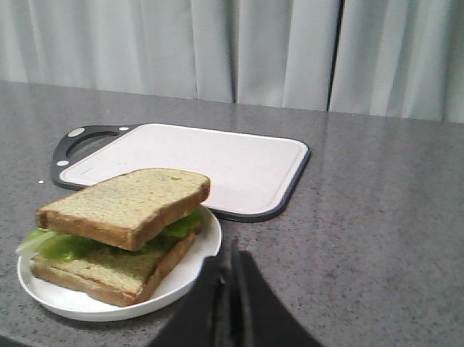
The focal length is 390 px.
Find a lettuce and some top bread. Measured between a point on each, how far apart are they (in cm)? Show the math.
Lettuce: at (54, 244), depth ≈ 34.3 cm
Top bread: at (128, 203), depth ≈ 34.3 cm
Offset across the image ≈ 7.2 cm
Depth offset = 34.3 − 34.3 = 0.0 cm
Straight-line distance = √(offset across the image² + depth offset²) = √(7.2² + 0.0²) = 7.2 cm
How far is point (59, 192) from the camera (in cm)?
50.8
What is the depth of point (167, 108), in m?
0.813
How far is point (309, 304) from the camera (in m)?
0.325
